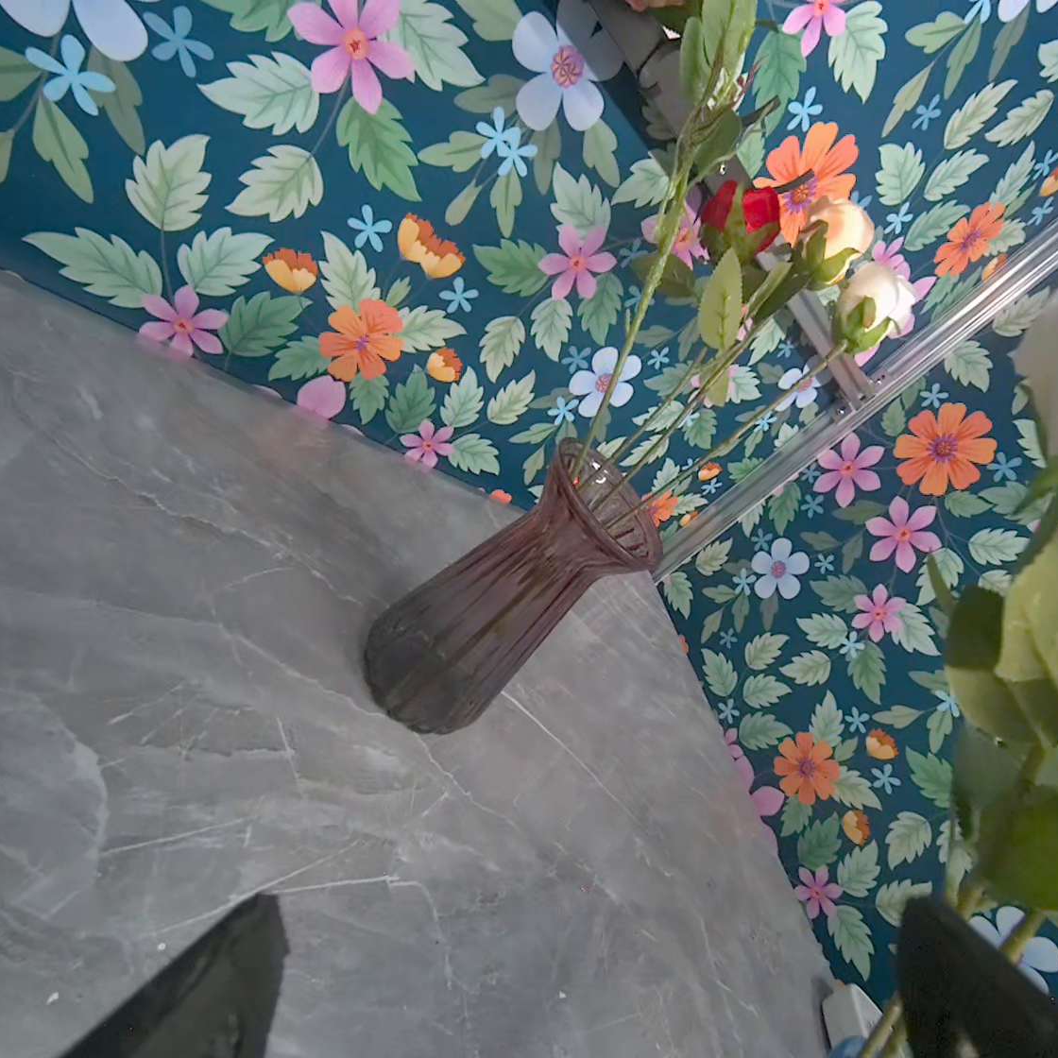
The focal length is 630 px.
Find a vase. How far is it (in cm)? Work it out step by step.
Position in the image: (453, 639)
Edge pixels: (388, 714), (628, 484)
Size in the image = √((628 − 388)² + (714 − 484)²) = 332 px
Actual size ≈ 23.0 cm
Distance = focal length × actual size ÷ size in the image = 630 × 23.0 ÷ 332 = 43.6 cm
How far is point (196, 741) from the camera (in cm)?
34.7
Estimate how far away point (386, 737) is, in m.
0.448
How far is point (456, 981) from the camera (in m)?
0.383
